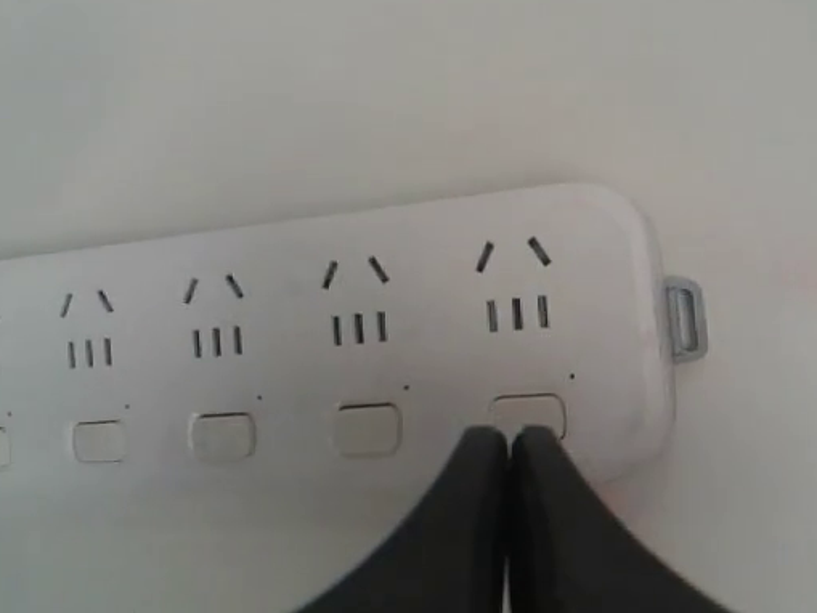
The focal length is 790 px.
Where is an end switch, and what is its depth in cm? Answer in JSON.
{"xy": [540, 410], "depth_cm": 18.5}
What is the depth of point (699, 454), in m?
0.192
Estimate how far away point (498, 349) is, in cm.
18.8
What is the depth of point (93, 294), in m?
0.219
